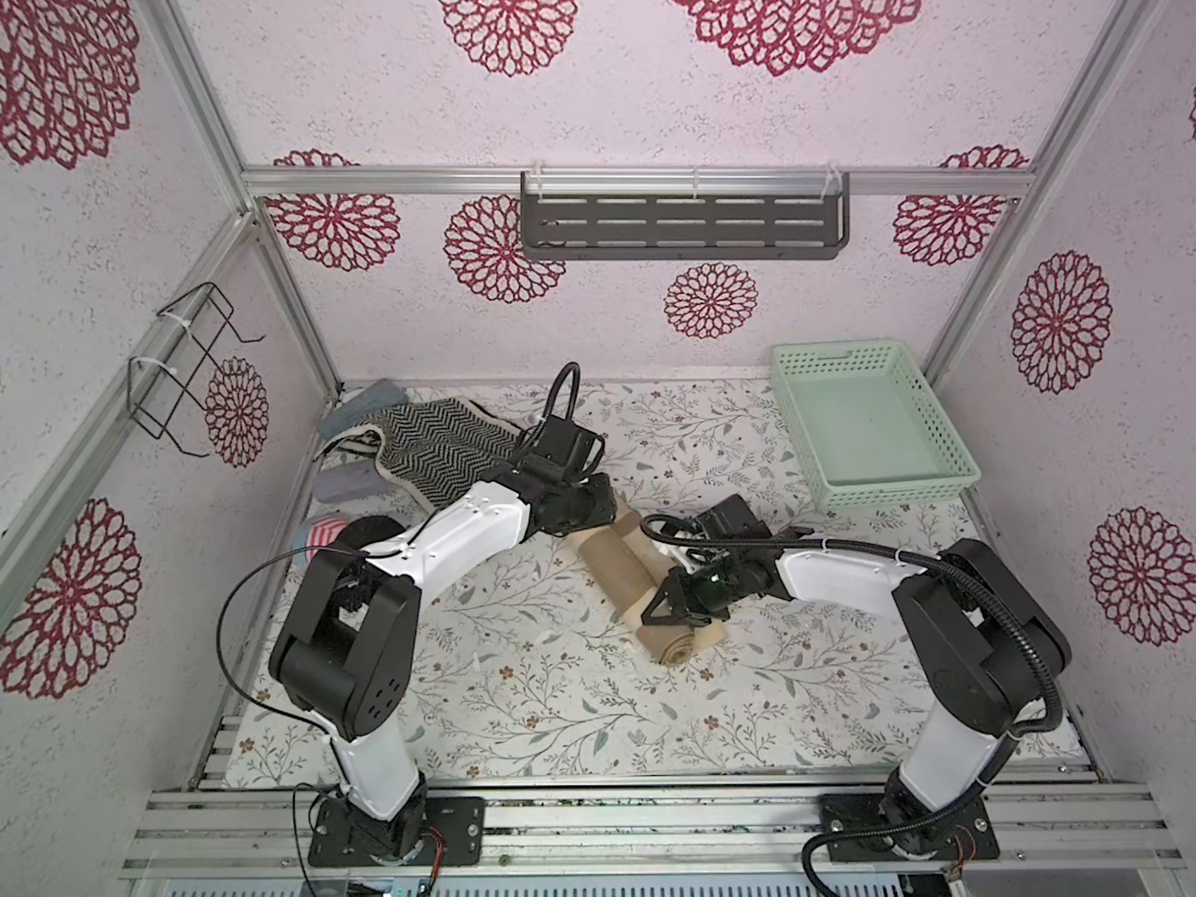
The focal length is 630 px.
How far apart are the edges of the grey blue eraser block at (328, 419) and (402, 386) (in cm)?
14.6
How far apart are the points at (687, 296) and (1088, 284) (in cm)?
59.0
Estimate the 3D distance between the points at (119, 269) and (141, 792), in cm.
62.7
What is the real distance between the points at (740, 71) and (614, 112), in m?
0.177
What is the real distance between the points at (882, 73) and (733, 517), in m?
0.631
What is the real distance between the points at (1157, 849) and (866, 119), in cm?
99.7
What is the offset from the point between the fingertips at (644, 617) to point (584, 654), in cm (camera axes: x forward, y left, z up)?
1.2, 8.5, -5.5
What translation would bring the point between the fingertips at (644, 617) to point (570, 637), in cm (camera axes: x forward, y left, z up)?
2.7, 10.5, -3.6
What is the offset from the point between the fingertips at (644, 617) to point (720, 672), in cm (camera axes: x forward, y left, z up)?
-0.2, -10.7, -7.6
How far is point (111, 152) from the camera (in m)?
0.719
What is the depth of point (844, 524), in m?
1.041
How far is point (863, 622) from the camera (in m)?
0.931
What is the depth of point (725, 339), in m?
1.213
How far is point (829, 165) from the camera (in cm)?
93.7
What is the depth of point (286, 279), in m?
1.062
